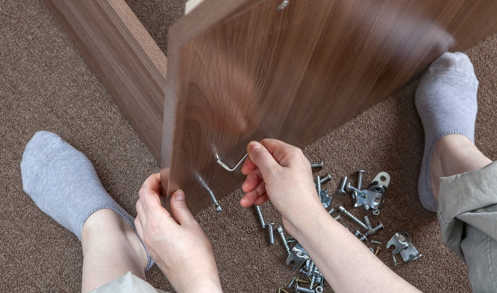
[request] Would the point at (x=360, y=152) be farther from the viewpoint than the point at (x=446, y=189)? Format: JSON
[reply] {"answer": true}
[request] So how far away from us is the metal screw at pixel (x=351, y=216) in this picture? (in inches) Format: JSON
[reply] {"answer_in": 35.8}
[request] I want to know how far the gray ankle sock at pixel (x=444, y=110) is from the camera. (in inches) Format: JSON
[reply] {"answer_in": 35.9}
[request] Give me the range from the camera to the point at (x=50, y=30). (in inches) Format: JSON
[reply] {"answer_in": 36.5}
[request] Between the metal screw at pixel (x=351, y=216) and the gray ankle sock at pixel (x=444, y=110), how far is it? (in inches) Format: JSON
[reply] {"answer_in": 8.3}
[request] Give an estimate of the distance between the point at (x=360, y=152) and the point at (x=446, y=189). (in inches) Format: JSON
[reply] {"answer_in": 9.0}
